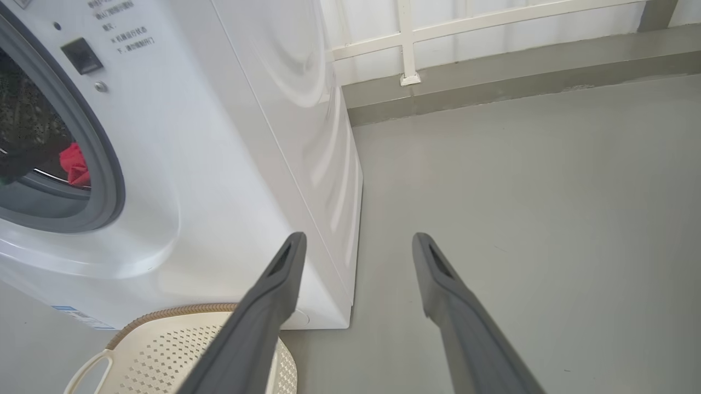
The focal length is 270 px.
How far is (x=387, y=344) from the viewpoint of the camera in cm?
45.3

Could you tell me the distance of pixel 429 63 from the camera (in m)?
1.096

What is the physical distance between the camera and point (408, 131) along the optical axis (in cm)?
93.7

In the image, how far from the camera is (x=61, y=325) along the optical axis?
2.212 feet

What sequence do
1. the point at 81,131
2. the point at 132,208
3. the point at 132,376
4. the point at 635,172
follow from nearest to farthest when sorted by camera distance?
the point at 81,131 → the point at 132,208 → the point at 132,376 → the point at 635,172

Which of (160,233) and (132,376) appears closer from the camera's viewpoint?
(160,233)

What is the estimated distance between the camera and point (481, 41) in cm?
101.9

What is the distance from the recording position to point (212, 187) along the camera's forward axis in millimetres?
247

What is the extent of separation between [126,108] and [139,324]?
14.67 inches

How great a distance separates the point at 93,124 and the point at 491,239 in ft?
2.044

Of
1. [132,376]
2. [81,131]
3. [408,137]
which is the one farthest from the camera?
[408,137]

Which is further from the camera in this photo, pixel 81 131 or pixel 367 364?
pixel 367 364

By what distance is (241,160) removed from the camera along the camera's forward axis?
0.222 m

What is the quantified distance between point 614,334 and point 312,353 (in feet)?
1.546

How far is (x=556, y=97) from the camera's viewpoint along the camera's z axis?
2.822 ft

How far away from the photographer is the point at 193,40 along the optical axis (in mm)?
168

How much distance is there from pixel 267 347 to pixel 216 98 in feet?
0.608

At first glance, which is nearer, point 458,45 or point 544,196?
point 544,196

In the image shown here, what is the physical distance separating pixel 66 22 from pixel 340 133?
0.426 meters

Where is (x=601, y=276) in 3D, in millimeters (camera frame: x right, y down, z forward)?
(425, 95, 438)

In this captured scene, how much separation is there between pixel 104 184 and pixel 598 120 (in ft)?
3.578

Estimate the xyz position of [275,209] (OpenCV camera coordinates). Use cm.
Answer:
(-7.3, -1.0, 26.2)

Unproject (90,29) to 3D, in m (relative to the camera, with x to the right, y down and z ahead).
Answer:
(-0.163, -0.120, 0.157)
